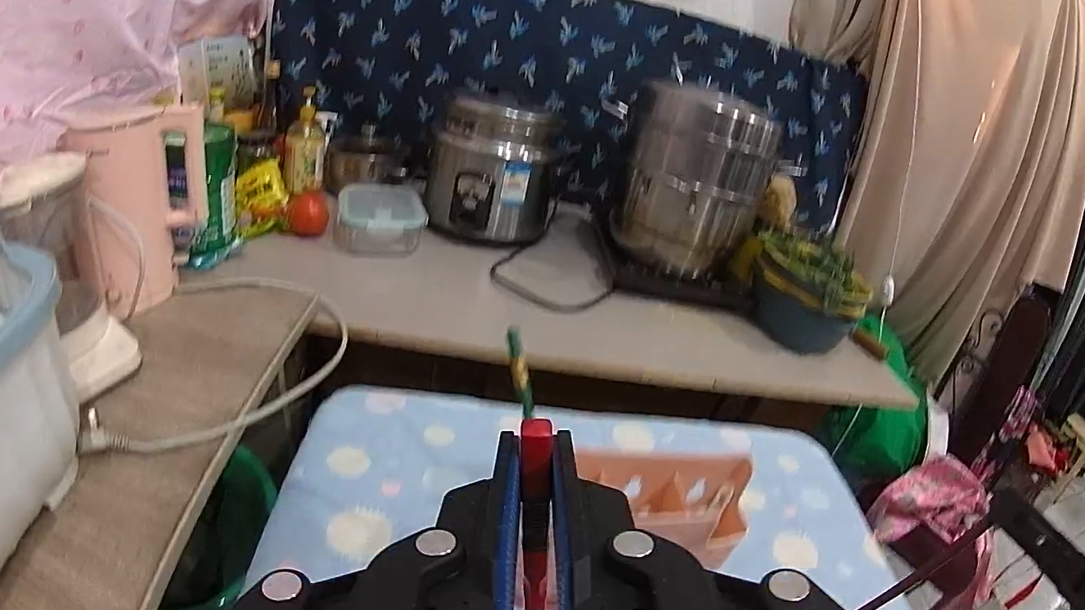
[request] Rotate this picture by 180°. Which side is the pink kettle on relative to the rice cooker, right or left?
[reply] Right.
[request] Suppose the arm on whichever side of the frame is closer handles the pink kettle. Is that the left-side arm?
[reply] Yes.
